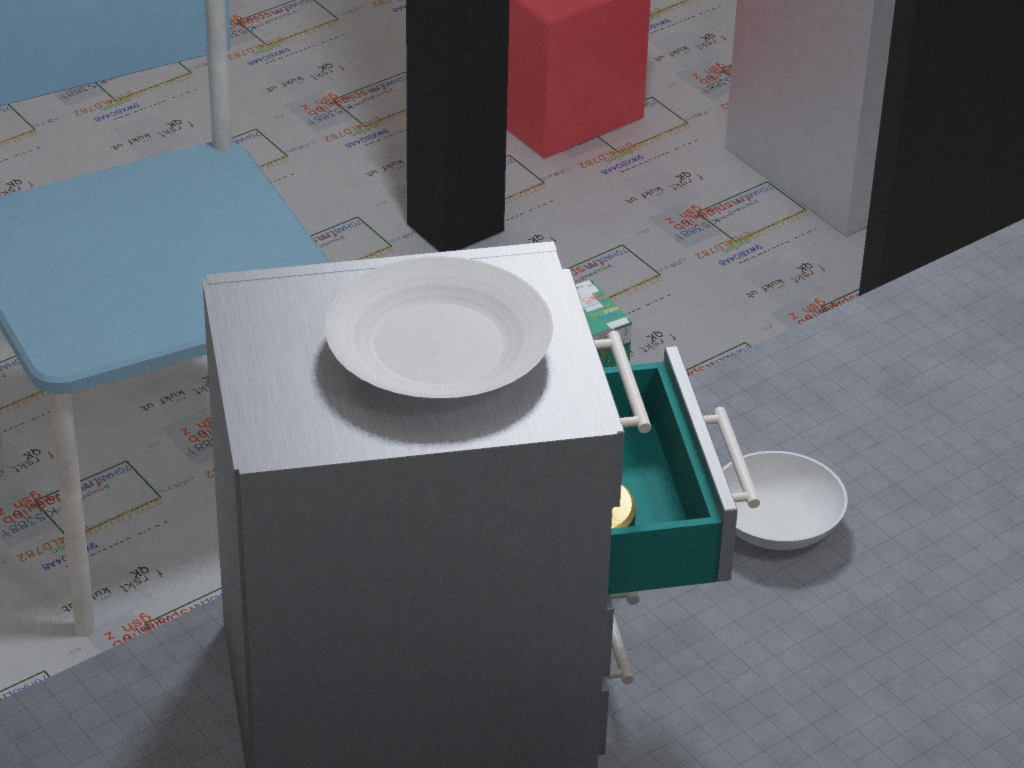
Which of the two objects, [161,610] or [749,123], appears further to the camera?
[749,123]

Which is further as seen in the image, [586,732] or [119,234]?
[119,234]

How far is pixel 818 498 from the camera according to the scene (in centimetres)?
282.8

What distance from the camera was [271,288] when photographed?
2.42 meters

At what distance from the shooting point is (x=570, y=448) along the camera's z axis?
2.28m

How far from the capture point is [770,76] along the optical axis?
462.3 cm

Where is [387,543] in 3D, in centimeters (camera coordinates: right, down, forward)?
(-10.2, 13.1, 230.8)

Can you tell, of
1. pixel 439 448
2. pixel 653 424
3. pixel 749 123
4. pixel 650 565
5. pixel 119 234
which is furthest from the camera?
pixel 749 123

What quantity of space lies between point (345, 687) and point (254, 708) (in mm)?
79

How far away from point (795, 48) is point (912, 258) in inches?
23.63

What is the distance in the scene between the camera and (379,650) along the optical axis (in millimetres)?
2385

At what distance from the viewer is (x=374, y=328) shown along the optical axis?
2370mm

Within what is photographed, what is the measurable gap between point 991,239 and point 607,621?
37.71 inches

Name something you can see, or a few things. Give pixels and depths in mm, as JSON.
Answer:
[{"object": "plate", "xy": [439, 327], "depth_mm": 2375}]

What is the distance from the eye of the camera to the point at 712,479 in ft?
7.92

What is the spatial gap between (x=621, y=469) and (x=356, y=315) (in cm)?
25.9

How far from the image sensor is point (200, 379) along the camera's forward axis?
4.30 meters

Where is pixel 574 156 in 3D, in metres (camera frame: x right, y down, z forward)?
(0.106, -0.387, 4.781)
